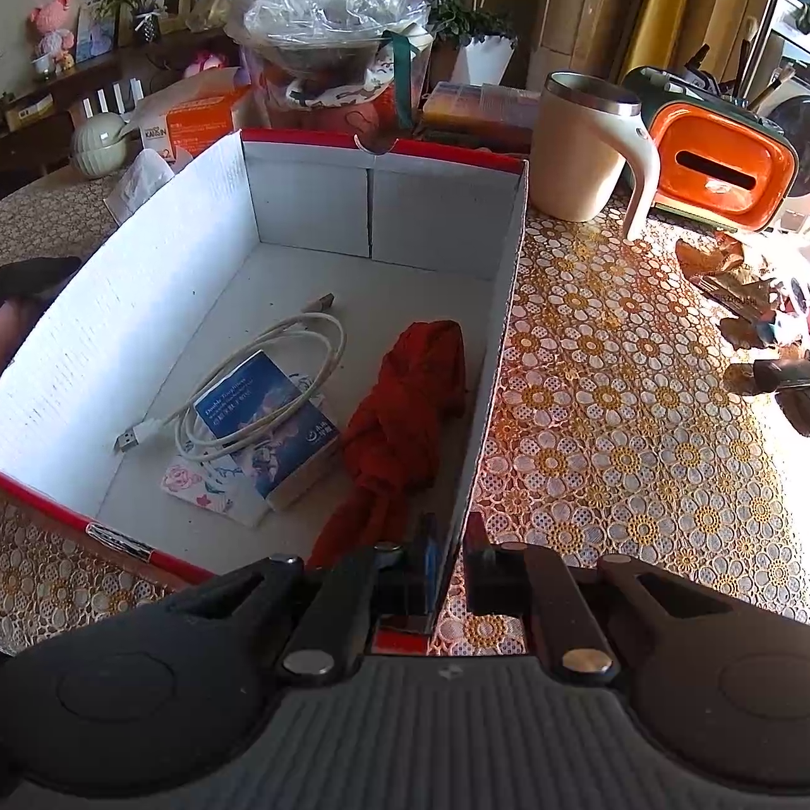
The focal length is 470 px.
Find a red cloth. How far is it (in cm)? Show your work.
Pixel: (391, 437)
Edges: (347, 428), (438, 467)
Size in the image = √((438 - 347)² + (467 - 428)²) = 99 px
Physical size ≈ 4.8 cm
Depth = focal length × physical size / size in the image = 470 × 4.8 / 99 = 22.8 cm
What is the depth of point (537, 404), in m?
0.290
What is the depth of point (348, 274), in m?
0.333
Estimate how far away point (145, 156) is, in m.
0.392
